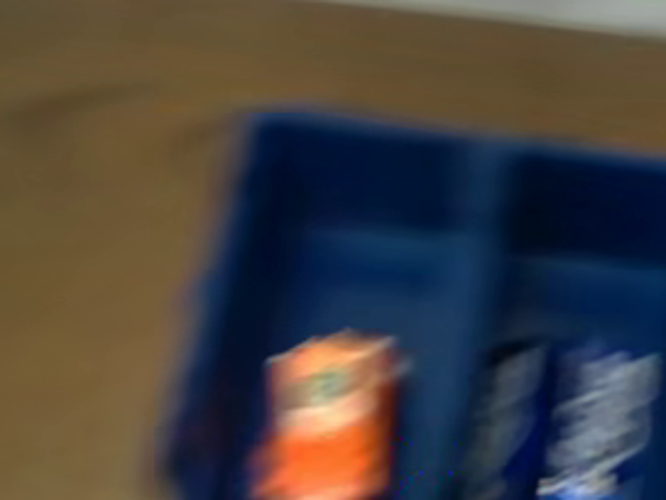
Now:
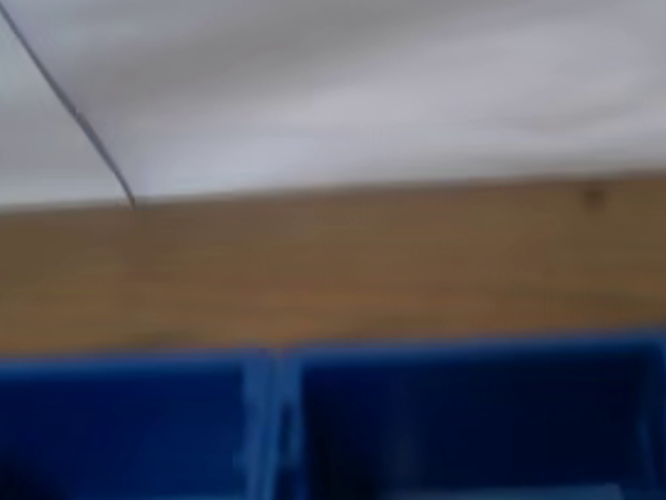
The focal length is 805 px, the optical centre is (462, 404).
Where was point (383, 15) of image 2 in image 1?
out of view
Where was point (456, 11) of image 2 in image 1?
out of view
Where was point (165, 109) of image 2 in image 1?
out of view
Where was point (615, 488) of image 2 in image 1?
out of view
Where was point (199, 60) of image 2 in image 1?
out of view
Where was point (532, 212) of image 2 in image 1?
out of view
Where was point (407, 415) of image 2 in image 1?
out of view
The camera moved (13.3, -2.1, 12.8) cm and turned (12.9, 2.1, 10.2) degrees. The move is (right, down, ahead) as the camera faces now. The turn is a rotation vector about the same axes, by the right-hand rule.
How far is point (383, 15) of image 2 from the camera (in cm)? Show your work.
Same point in image 1: out of view, so can't triangulate
Depth by eye ≈ 25.8 cm
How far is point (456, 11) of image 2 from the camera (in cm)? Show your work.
Same point in image 1: out of view, so can't triangulate
Depth by eye ≈ 25.8 cm
